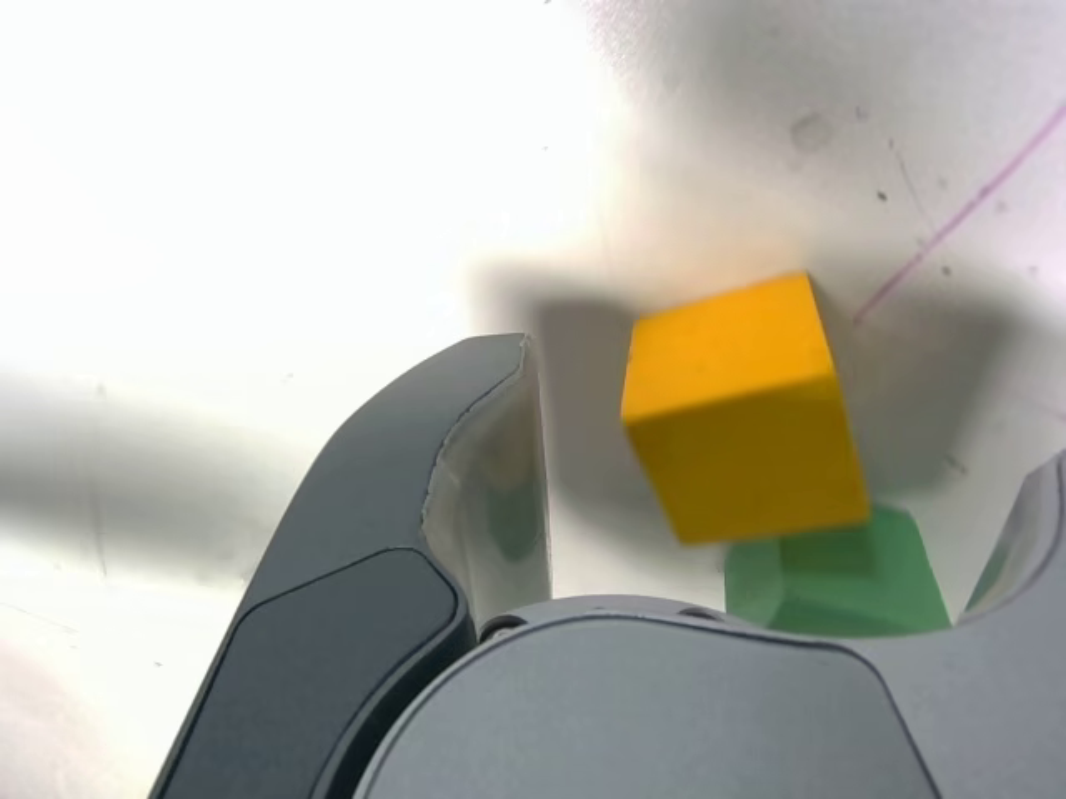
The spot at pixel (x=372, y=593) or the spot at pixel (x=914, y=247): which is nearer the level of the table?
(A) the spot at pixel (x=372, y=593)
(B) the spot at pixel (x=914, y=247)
(B)
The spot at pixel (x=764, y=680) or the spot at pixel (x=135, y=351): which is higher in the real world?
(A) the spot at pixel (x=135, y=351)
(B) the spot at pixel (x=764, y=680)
(B)
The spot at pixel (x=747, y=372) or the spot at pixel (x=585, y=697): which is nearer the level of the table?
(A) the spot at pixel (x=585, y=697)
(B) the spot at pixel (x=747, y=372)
(B)
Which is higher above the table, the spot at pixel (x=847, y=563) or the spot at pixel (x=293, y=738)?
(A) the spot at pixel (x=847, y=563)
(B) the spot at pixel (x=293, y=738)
(B)
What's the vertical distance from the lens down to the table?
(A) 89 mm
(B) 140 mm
(B)
